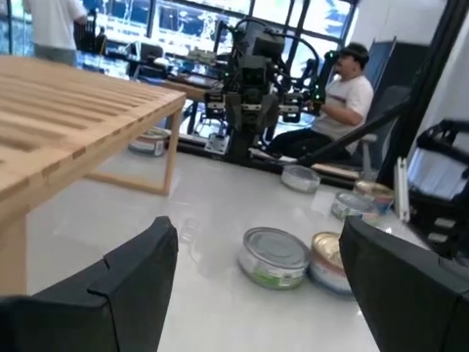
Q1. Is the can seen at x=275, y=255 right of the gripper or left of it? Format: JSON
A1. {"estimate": "right"}

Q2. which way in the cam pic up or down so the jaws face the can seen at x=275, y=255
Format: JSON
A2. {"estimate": "down"}

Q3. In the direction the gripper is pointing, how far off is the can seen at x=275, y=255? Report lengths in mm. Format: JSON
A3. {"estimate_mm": 200}

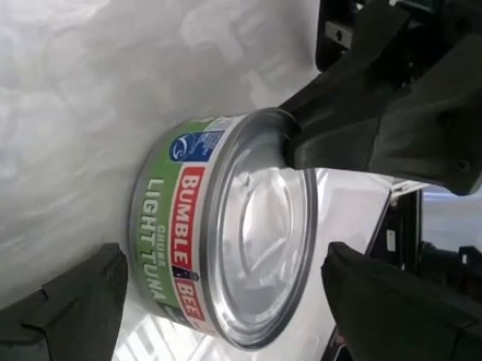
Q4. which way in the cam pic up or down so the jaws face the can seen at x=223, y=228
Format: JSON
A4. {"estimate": "up"}

